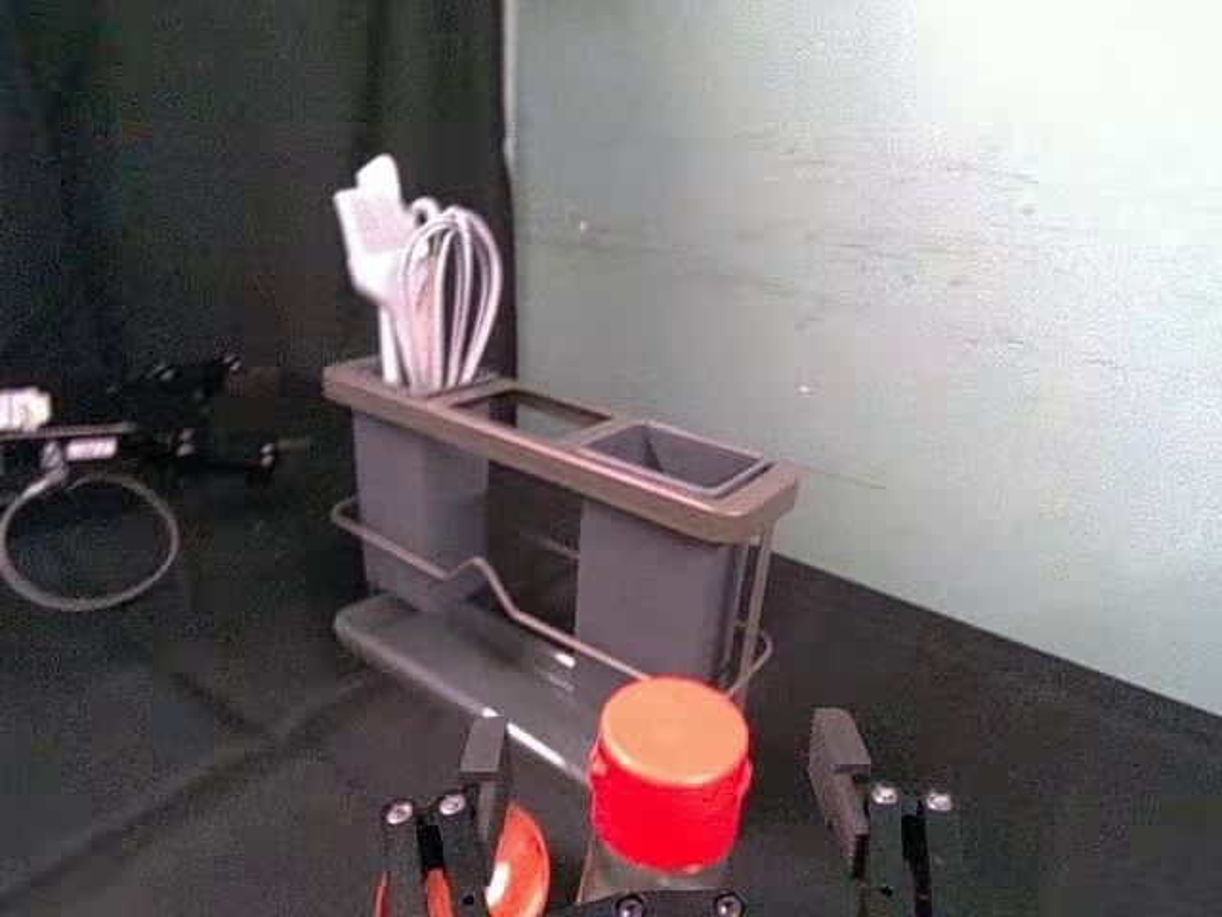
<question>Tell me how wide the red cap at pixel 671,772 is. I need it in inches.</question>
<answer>about 1.2 in</answer>
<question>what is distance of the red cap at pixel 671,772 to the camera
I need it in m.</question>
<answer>about 0.129 m</answer>
